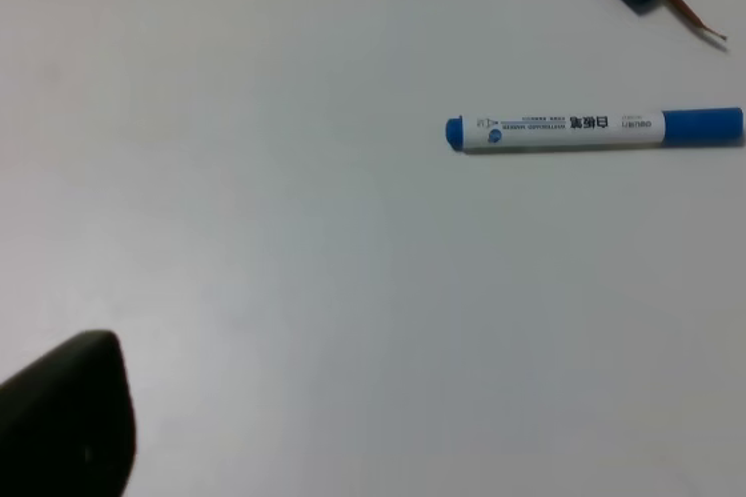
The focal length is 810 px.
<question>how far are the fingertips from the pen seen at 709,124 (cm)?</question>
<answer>The distance from the fingertips to the pen is 30.1 cm.</answer>
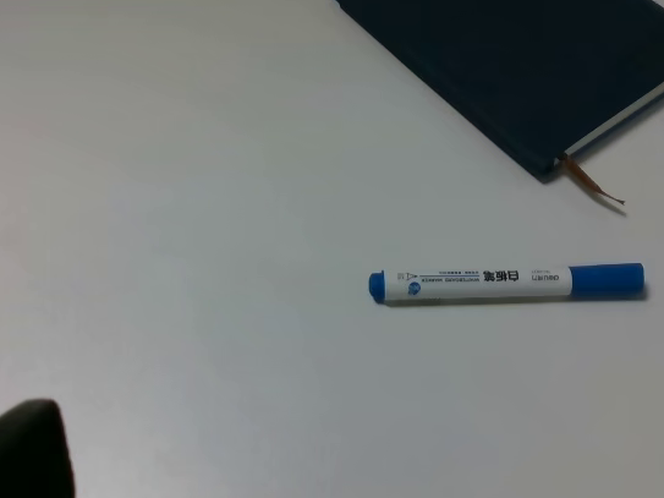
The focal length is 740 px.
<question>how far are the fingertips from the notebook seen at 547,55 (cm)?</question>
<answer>The distance from the fingertips to the notebook seen at 547,55 is 40.2 cm.</answer>
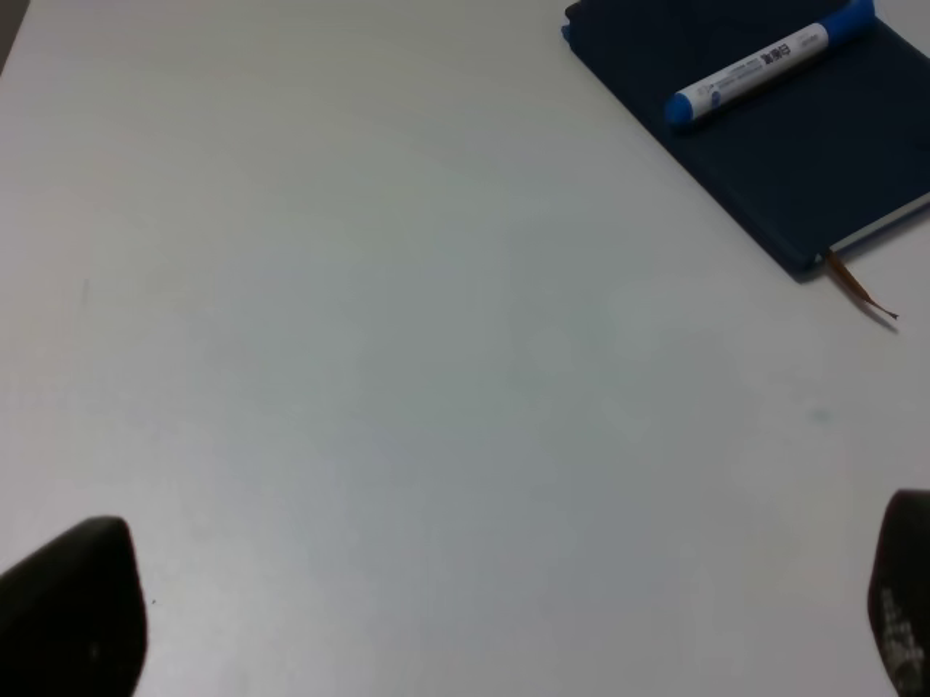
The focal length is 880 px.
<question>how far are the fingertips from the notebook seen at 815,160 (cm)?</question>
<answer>The distance from the fingertips to the notebook seen at 815,160 is 39.1 cm.</answer>
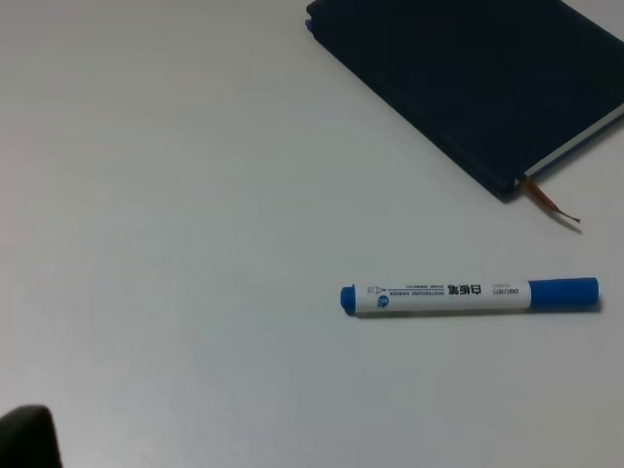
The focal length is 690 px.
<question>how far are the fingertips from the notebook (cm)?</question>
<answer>The distance from the fingertips to the notebook is 40.2 cm.</answer>
